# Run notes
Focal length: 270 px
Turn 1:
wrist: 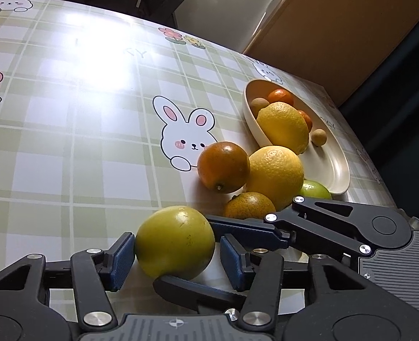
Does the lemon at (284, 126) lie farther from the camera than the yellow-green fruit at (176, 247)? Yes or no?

yes

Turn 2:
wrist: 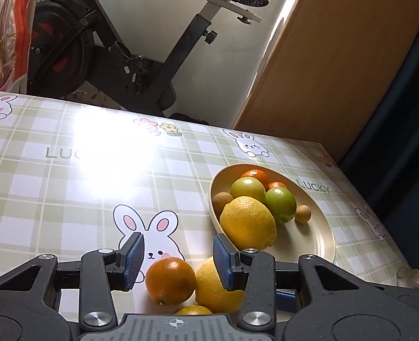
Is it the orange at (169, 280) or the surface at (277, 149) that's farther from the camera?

the surface at (277, 149)

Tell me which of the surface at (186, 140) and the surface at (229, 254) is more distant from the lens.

the surface at (186, 140)

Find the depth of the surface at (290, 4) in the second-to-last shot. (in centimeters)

54.6 centimeters

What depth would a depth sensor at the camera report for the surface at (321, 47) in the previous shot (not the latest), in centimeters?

61.2 centimeters

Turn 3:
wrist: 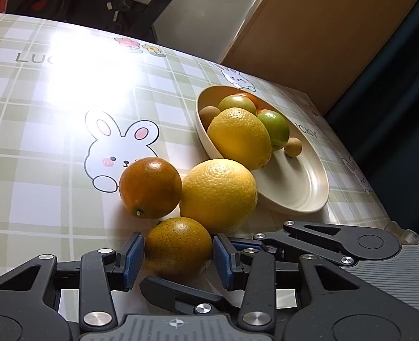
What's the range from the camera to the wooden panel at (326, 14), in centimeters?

51.6 centimeters

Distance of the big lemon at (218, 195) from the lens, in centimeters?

17.5 centimeters

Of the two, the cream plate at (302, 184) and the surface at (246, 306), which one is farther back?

the cream plate at (302, 184)

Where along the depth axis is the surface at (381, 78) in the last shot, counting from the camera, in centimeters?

55.7 centimeters

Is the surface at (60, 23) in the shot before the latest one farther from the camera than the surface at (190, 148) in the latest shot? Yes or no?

yes

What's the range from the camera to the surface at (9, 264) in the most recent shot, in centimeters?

11.5 centimeters

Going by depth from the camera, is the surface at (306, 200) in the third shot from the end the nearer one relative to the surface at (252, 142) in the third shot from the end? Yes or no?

yes

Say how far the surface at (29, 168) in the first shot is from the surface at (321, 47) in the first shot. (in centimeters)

69.5 centimeters

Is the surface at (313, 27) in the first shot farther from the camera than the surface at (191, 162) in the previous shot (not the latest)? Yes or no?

yes

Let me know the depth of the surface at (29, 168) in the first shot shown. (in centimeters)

15.0 centimeters

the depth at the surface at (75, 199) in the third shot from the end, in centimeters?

15.8 centimeters

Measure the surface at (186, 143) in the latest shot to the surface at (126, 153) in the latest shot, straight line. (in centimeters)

6.8 centimeters

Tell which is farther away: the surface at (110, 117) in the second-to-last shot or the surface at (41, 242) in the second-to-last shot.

the surface at (110, 117) in the second-to-last shot

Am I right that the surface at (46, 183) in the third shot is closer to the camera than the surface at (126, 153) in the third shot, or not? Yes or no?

yes

